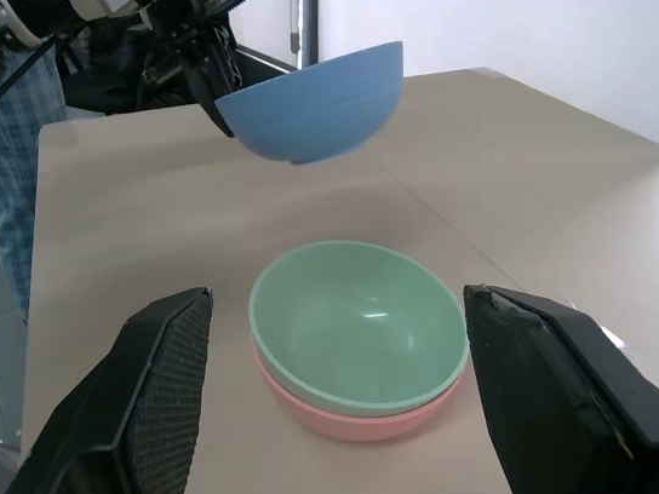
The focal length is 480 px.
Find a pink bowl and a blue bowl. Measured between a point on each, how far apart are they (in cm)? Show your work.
Pink bowl: at (343, 428), depth ≈ 26.4 cm
Blue bowl: at (316, 113), depth ≈ 28.3 cm
Difference in the image plane ≈ 18.1 cm
Depth difference = 28.3 − 26.4 = 1.9 cm
Total distance = √(difference in the image plane² + depth difference²) = √(18.1² + 1.9²) = 18.2 cm
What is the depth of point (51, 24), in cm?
32.8
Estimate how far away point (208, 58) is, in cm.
33.5
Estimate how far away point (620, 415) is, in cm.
5.8
